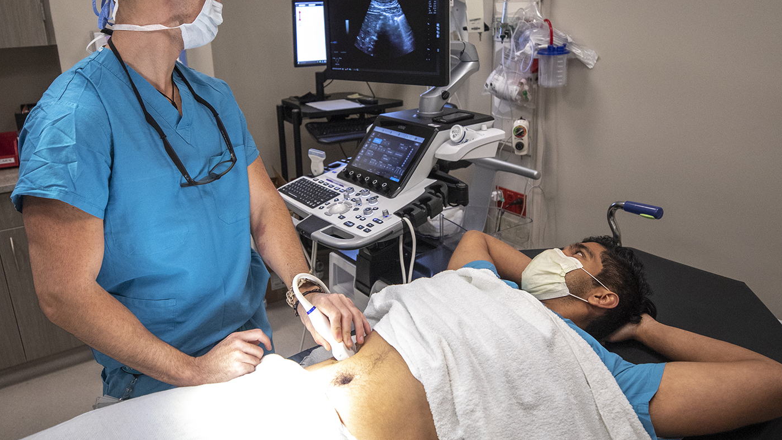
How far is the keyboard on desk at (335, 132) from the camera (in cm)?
322.3
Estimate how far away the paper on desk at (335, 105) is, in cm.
332.6
